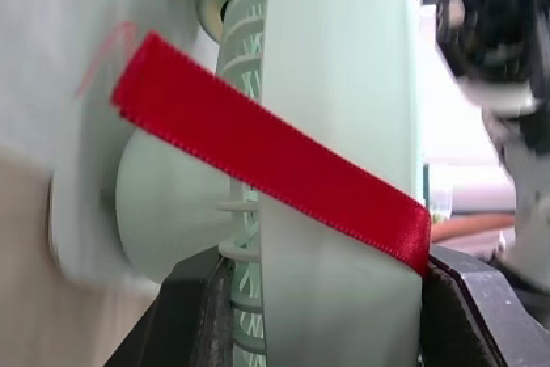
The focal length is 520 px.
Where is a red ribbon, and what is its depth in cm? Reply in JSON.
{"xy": [166, 93], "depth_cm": 6.2}
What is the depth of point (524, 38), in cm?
22.2
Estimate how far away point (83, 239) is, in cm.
12.8
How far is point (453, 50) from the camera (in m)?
0.243
